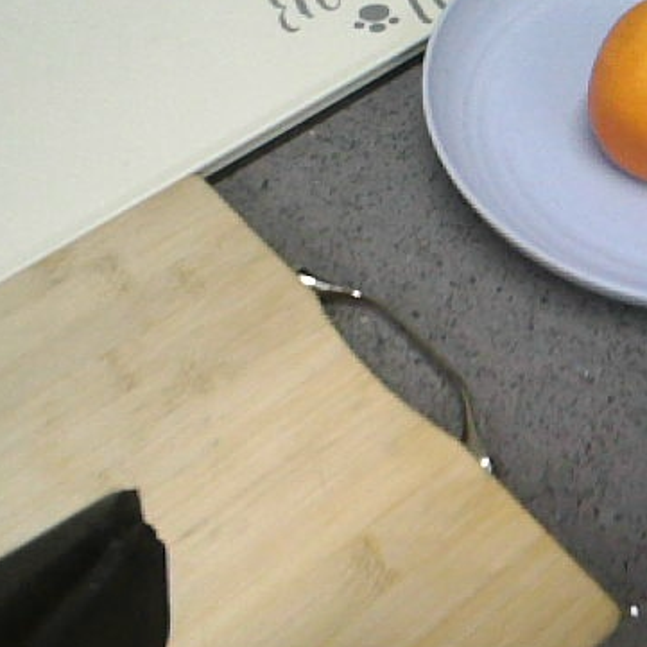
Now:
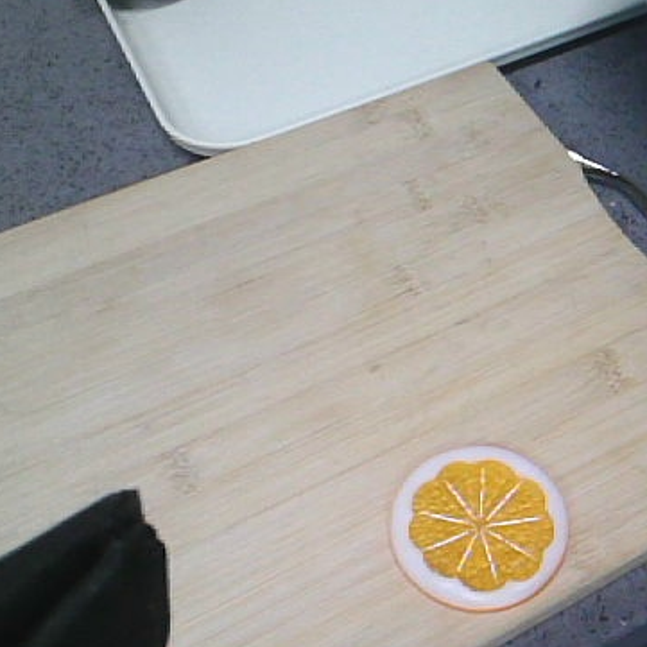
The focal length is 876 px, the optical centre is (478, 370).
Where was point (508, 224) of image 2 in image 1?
[235, 389]
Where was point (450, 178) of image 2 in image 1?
[162, 338]
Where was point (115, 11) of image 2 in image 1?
out of view
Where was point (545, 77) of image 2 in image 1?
[274, 174]
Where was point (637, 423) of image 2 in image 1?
[408, 629]
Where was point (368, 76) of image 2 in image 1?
[60, 209]
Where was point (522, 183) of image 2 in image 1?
[249, 330]
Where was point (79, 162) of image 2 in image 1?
out of view
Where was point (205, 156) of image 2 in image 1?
out of view
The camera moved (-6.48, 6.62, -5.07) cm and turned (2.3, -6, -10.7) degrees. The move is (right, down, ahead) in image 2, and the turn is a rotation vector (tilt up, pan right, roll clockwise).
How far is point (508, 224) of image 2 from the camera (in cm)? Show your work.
Same point in image 1: (235, 389)
Lens distortion: small
With the camera's turn undone = (235, 389) rotated by (-2.3, 6, 10.7) degrees = (328, 387)
Shift in x = 328 - 508 = -180 px
Pixels from centre = 328 - 478 = -150 px
Depth = (focal length · move right - pixels from centre · move ahead) / shift = (876 · (-6.48) - (-150) · (-5.07)) / (-180) = (-5676.48 - 760.5) / (-180) = -6436.98 / (-180) = 35.8 cm
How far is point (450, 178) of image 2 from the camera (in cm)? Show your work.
Same point in image 1: (162, 338)
Lens distortion: small
With the camera's turn undone = (162, 338) rotated by (-2.3, 6, 10.7) degrees = (270, 326)
Shift in x = 270 - 450 = -180 px
Pixels from centre = 270 - 478 = -208 px
Depth = (focal length · move right - pixels from centre · move ahead) / shift = (876 · (-6.48) - (-208) · (-5.07)) / (-180) = (-5676.48 - 1054.56) / (-180) = -6731.04 / (-180) = 37.4 cm
